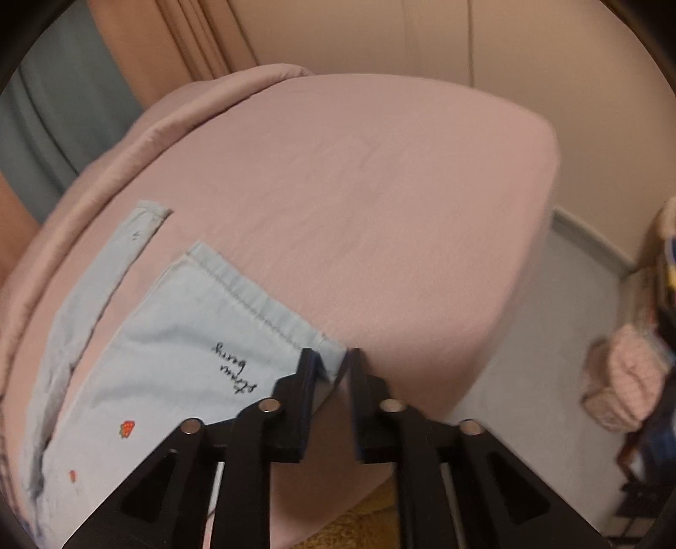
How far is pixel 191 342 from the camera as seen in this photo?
5.11 inches

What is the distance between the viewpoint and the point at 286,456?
0.062 m

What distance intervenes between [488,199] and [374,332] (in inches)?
4.33

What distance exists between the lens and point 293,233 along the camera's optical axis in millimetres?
157

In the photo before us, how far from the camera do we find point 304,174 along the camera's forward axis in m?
0.191

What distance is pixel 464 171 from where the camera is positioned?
0.507ft

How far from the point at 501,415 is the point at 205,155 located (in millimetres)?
748

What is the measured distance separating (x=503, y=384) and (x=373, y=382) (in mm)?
590

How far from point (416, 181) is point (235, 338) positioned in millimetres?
145

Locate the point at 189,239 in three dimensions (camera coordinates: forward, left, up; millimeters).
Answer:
(180, 115, 37)

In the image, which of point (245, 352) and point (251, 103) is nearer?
point (245, 352)

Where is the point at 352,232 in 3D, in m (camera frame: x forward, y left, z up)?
(0.146, -0.008, 0.030)

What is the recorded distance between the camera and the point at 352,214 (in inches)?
6.08

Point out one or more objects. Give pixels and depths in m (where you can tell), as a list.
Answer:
- bed (380, 190): 0.161 m
- pink bag (625, 375)

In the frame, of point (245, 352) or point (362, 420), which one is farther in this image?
point (245, 352)

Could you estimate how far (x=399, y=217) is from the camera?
5.70 inches

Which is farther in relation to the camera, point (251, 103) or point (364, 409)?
point (251, 103)

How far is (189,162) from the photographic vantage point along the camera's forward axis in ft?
0.959
